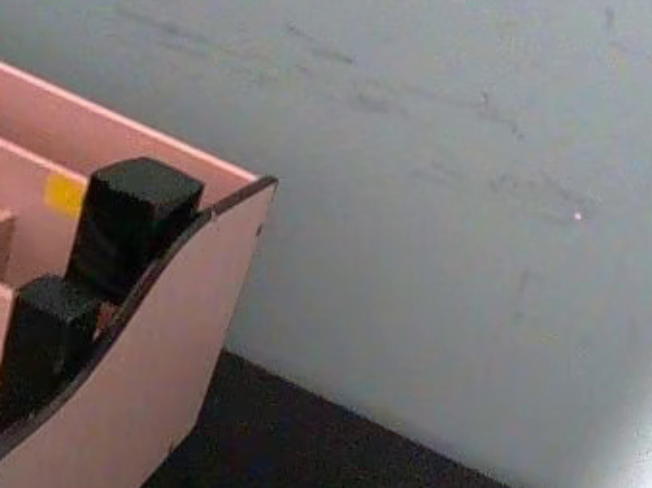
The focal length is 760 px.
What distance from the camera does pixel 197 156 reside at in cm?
32.8

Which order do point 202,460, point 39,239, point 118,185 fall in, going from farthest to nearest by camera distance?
point 202,460, point 39,239, point 118,185

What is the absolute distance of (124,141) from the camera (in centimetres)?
33.6

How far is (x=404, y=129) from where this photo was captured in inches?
15.80

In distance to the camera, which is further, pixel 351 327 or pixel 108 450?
pixel 351 327

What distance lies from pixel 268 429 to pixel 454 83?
7.93 inches

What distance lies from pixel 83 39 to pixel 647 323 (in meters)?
0.346

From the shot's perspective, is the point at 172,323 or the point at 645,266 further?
the point at 645,266

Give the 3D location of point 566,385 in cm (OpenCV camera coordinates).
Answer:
(13.2, 7.8, 41.4)

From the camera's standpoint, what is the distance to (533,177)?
0.390 metres

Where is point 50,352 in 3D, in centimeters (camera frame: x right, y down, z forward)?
(-7.8, 3.1, 21.0)

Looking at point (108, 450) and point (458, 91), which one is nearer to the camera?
point (108, 450)

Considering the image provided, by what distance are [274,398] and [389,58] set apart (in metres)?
0.192

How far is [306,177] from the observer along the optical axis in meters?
0.424

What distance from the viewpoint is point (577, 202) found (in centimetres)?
38.7

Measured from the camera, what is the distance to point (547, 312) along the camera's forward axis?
40.6 centimetres

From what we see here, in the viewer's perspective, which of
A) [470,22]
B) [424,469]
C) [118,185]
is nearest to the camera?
[118,185]

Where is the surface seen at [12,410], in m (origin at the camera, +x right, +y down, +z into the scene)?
(-0.094, 0.050, 0.220)

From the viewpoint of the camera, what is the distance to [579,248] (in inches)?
15.47

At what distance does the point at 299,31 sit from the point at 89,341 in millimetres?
236

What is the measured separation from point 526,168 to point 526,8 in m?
0.076

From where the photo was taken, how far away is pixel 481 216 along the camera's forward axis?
1.321ft

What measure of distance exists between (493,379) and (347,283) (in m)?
0.099
